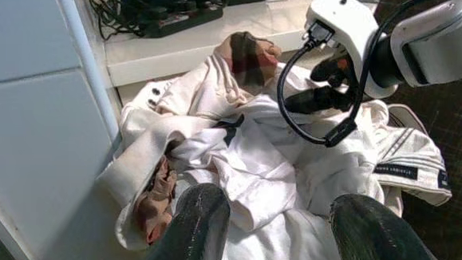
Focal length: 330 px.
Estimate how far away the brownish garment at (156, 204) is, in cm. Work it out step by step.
Physical span ~ 6.3 cm
Opposite edges: (142, 230), (175, 172)
Span in the image = sqrt((175 - 142)**2 + (230 - 172)**2) = 67 px
Depth = focal length * physical span / span in the image = 330 * 6.3 / 67 = 31.0 cm
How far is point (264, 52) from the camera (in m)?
0.409
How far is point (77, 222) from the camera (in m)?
0.376
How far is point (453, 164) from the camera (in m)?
0.493
